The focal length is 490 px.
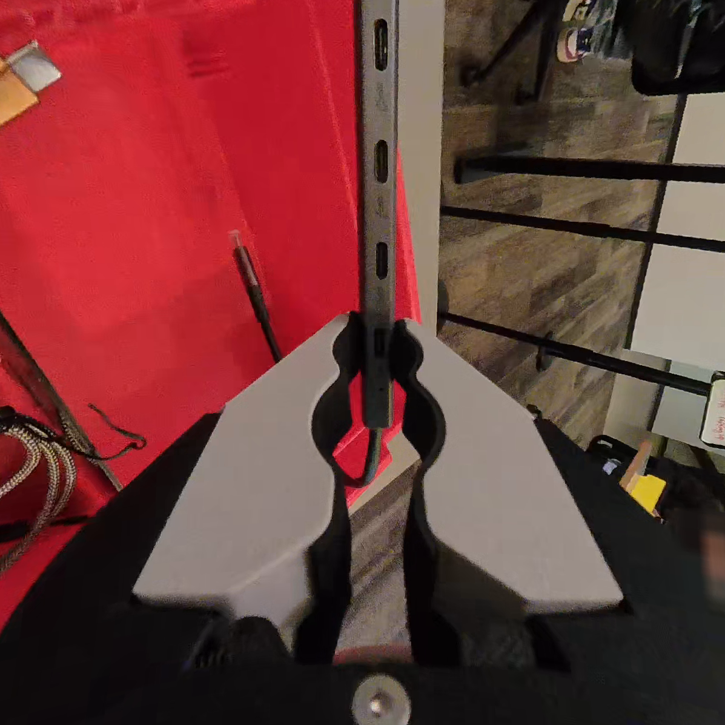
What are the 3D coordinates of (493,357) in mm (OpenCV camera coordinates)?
(643, -20, 2343)

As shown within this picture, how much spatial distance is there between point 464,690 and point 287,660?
0.067ft

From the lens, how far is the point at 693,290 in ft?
12.34

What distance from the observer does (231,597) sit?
63 millimetres

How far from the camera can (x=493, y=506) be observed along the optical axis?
7.5 centimetres

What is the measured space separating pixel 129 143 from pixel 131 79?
0.03 m

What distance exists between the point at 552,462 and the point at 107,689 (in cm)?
7.0

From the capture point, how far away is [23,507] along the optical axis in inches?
8.85

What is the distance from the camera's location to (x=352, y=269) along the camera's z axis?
0.24 meters

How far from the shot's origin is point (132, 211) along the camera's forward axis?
22.8 centimetres

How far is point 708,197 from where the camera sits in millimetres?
3495

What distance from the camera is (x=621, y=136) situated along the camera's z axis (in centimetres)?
281.4

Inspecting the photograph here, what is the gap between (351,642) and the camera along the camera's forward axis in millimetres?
2071

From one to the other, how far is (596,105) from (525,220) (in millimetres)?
1576

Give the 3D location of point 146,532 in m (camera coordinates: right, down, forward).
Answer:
(-0.031, 0.025, 0.072)

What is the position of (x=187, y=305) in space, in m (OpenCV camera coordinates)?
(-0.090, -0.029, 0.260)
